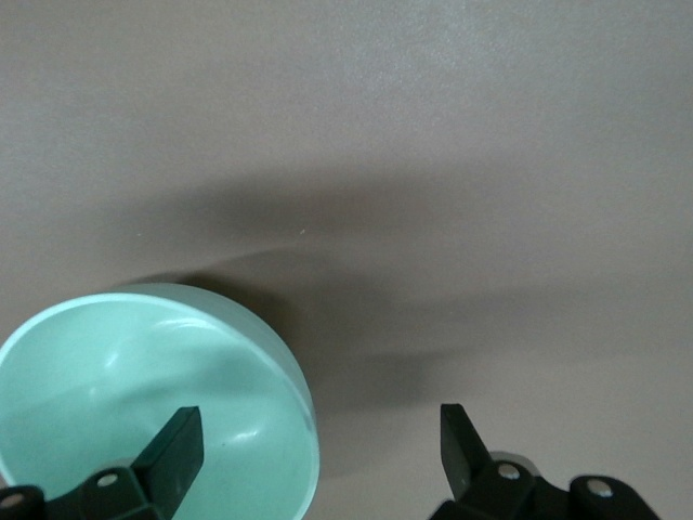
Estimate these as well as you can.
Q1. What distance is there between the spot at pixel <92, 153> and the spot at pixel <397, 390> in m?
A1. 0.179 meters.

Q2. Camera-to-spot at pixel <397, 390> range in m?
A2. 0.211 meters.

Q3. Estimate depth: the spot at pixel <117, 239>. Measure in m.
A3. 0.193 meters.

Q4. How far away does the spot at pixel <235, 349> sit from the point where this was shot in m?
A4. 0.205 meters.

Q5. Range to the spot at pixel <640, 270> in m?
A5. 0.185 meters.

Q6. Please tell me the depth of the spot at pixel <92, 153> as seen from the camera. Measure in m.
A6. 0.181 meters.

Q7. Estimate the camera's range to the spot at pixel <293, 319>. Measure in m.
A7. 0.202 meters.

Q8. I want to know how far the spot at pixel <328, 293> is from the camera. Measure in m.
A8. 0.196 meters.

